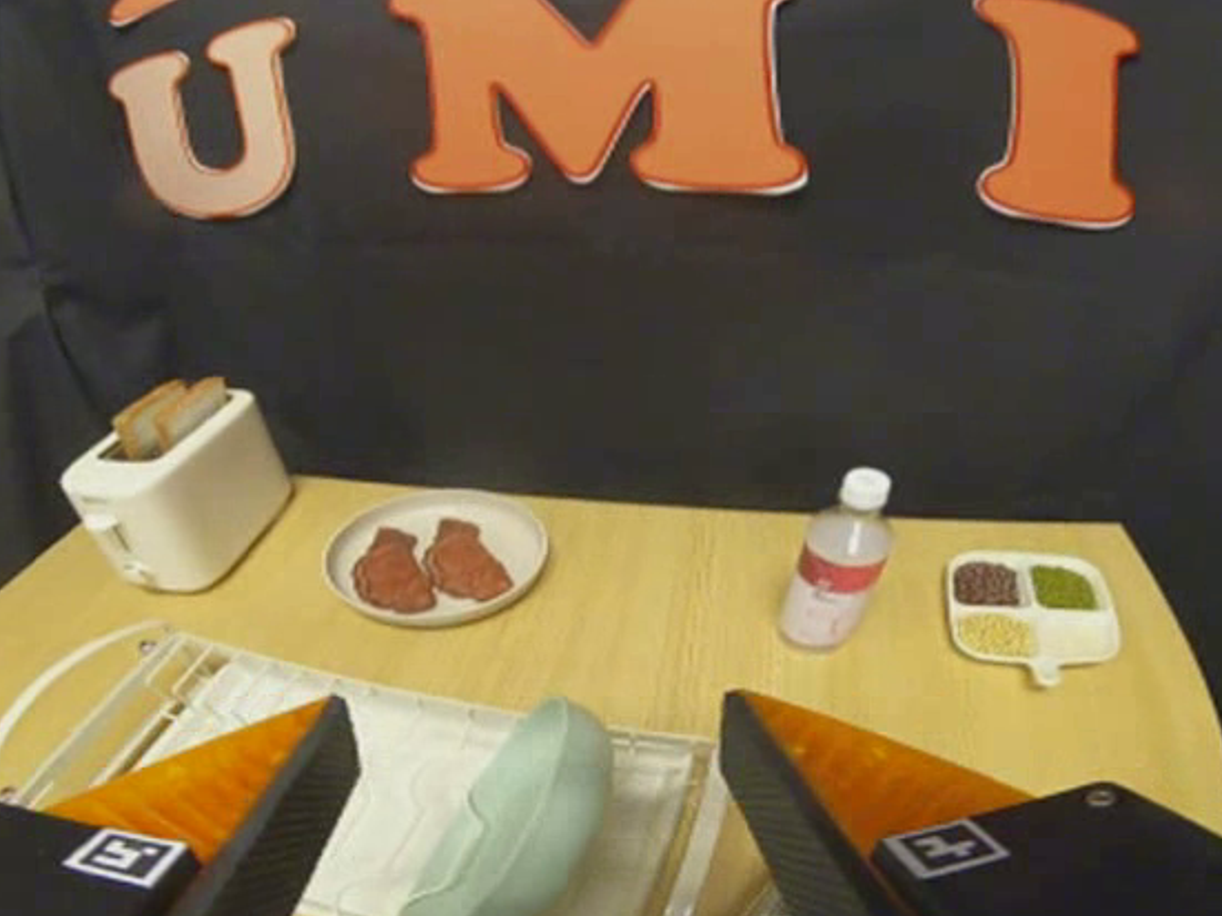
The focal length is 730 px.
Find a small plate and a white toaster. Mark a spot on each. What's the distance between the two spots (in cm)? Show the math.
Small plate: pixel (511, 533), depth: about 62.3 cm
White toaster: pixel (176, 511), depth: about 54.1 cm
Difference in the image plane: about 27.1 cm
Depth difference = 62.3 - 54.1 = 8.2 cm
Total distance = sqrt(difference in the image plane^2 + depth difference^2) = sqrt(27.1^2 + 8.2^2) = 28.3 cm
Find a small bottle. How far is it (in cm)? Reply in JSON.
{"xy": [846, 544], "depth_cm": 42.0}
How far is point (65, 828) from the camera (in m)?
0.08
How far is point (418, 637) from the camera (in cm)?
52.7
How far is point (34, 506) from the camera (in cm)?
87.5
